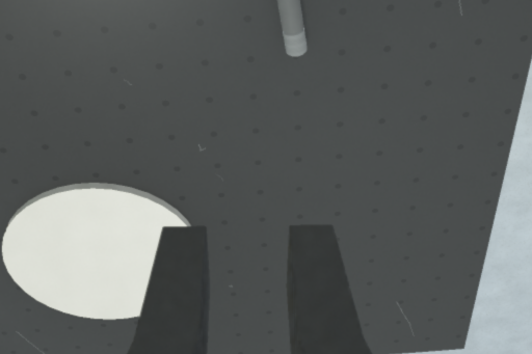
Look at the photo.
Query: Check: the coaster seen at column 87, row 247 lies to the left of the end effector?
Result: Yes
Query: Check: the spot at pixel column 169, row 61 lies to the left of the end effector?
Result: Yes
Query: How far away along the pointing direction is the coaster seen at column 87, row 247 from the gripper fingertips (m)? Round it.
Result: About 0.16 m
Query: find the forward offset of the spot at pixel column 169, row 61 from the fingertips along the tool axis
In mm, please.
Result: About 162 mm
